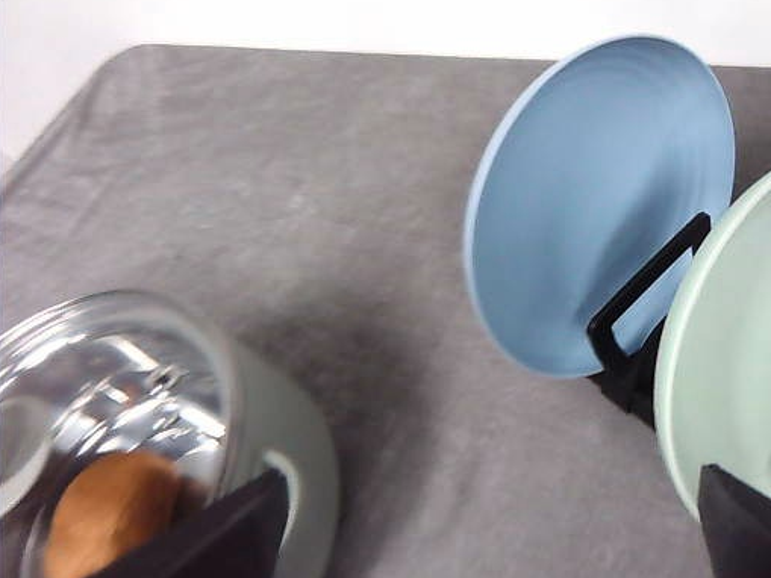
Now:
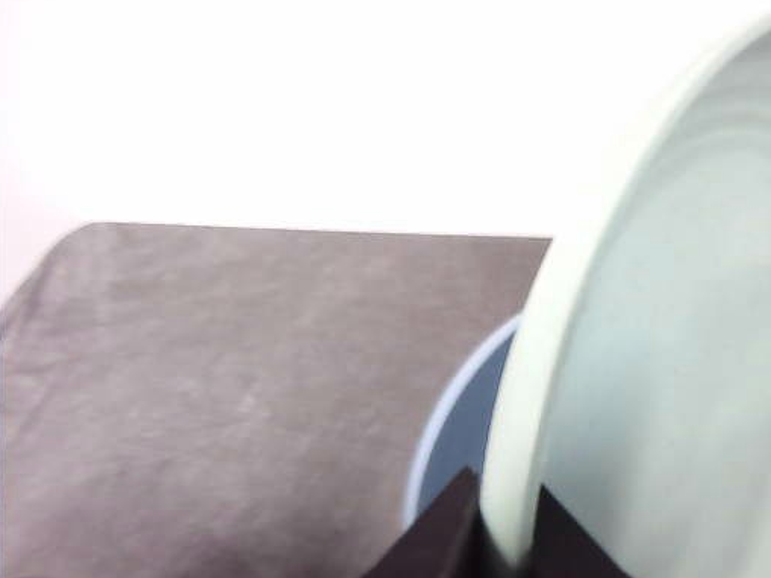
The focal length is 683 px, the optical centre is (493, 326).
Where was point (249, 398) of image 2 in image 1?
[297, 197]
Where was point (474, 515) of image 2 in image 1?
on the gripper
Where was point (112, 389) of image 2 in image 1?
[167, 188]
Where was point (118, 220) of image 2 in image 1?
[165, 42]
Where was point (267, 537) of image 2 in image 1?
[316, 308]
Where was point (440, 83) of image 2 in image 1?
out of view
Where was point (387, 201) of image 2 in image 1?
[433, 21]
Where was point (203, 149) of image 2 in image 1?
out of view
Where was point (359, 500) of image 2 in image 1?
[401, 279]
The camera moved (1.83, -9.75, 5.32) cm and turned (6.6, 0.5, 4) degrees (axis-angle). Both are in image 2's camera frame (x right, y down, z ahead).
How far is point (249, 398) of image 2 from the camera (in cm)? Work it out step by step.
In image 1: (297, 197)
Lens distortion: small
With the camera's turn undone = (297, 197) rotated by (-6.6, -0.5, -4) degrees = (288, 291)
Parallax in y = 291 - 398 = -107 px
Pixels from centre = 291 - 326 = -35 px
Depth = (focal length * move down - pixels from centre * move ahead) / parallax = (683 * (-9.75) - (-35) * 5.32) / (-107) = (-6659.25 - (-186.2)) / (-107) = -6473.05 / (-107) = 60.5 cm
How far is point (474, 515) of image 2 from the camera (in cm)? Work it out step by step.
In image 1: it moves with the camera, so can't triangulate
Depth ≈ 10.4 cm
